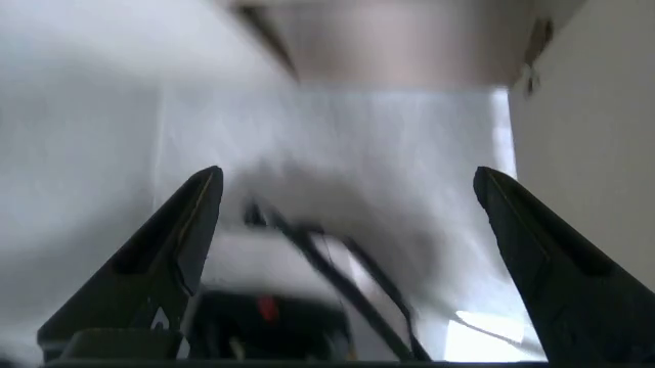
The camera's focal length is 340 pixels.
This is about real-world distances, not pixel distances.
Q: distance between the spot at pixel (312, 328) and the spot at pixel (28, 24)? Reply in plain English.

Roughly 567 mm.

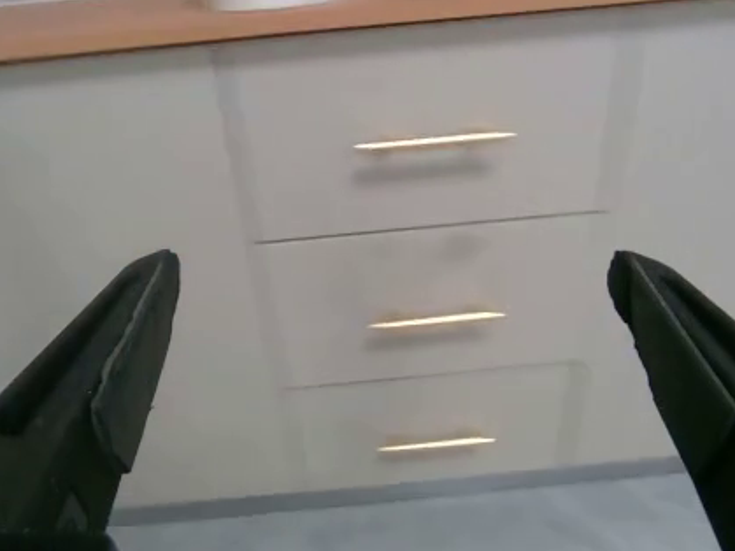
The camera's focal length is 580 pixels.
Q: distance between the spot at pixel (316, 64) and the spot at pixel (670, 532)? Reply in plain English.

Roughly 843 mm.

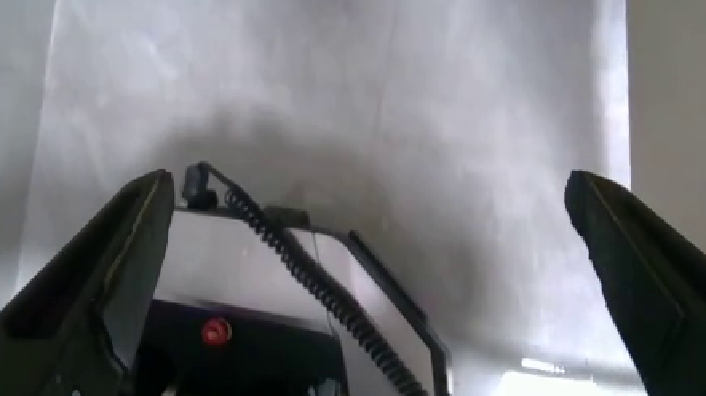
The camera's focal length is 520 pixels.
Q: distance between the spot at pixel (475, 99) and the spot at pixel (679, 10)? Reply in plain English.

Roughly 283 mm.

